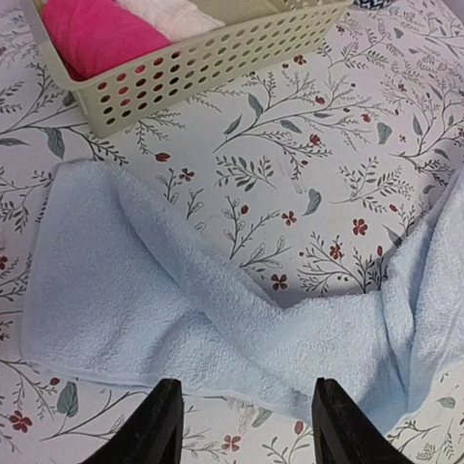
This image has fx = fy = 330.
**How far off is the light blue towel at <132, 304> from the hand's fingertips? No need to be exact.**
approx. 16 cm

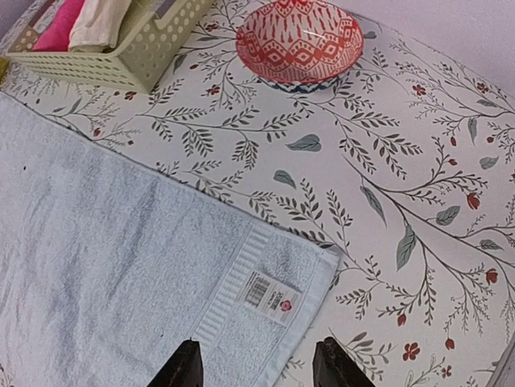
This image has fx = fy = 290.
**How far off is the red patterned bowl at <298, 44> from the hand's fingertips? No need to be exact.**
approx. 29 cm

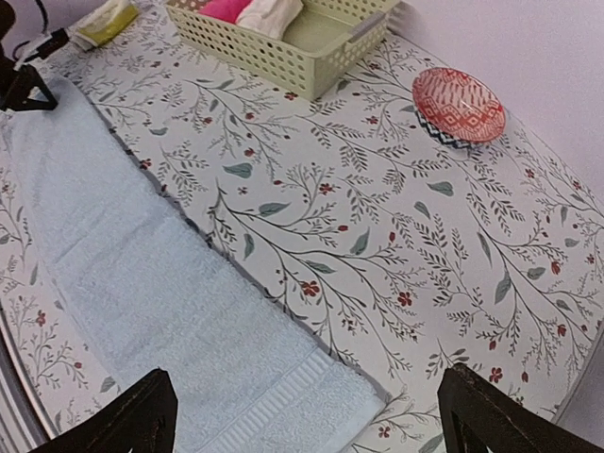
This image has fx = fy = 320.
**How far off is the light blue towel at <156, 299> from the hand's fingertips? No need to be exact.**
approx. 25 cm

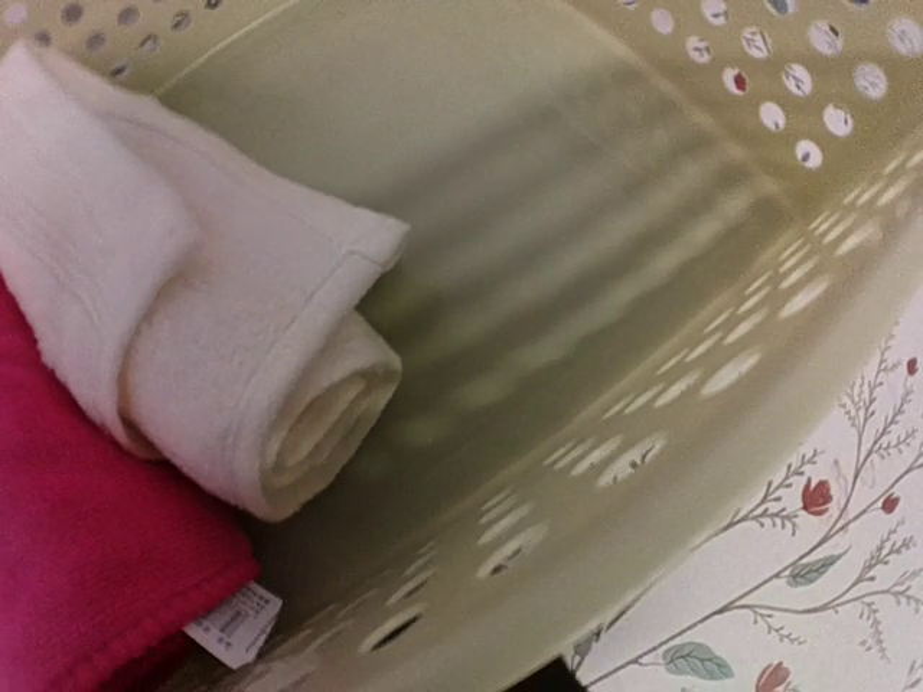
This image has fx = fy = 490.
**How far off is the towel at <188, 284> from the hand's fingertips? No need to be exact.**
approx. 8 cm

